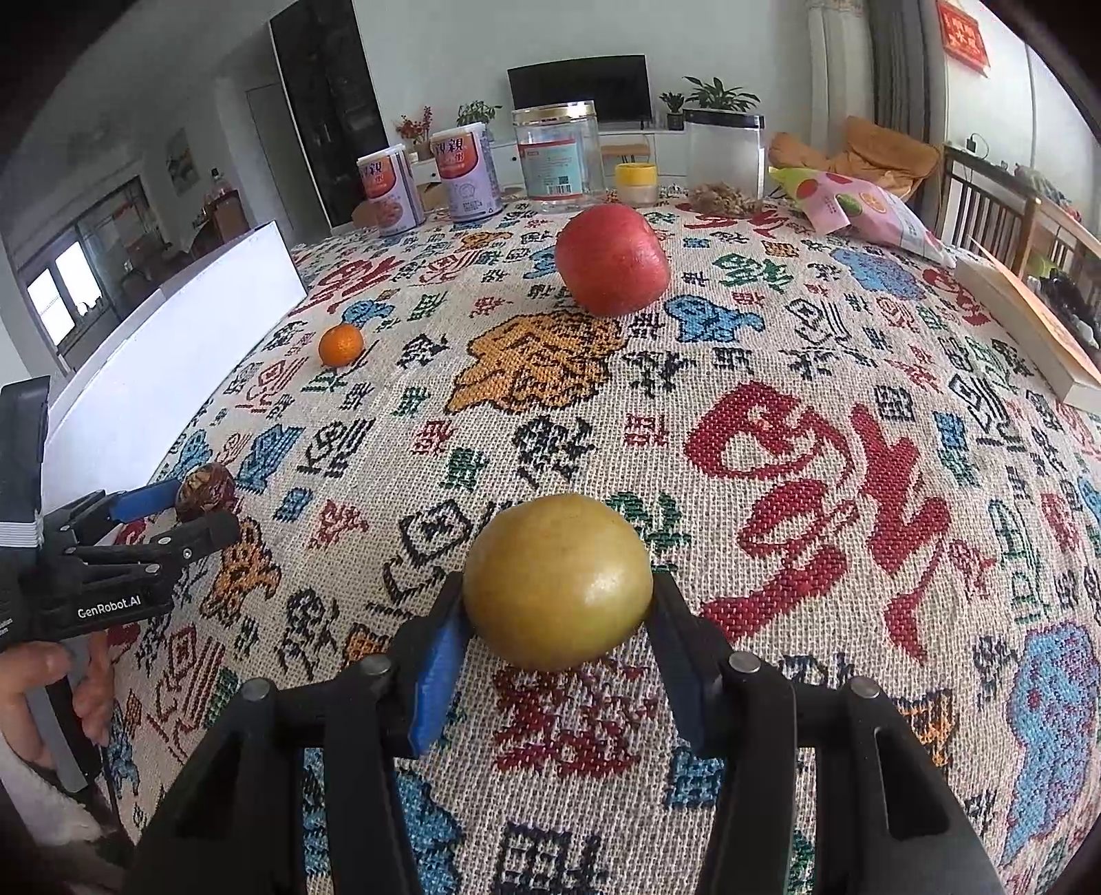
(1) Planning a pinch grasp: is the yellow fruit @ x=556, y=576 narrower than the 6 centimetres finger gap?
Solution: Yes.
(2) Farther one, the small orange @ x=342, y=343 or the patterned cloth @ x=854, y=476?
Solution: The small orange.
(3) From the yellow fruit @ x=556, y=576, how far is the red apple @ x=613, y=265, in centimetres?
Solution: About 16.8 centimetres.
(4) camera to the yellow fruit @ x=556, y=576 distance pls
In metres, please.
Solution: About 0.093 metres.
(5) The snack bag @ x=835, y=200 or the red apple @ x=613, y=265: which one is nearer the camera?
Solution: The red apple.
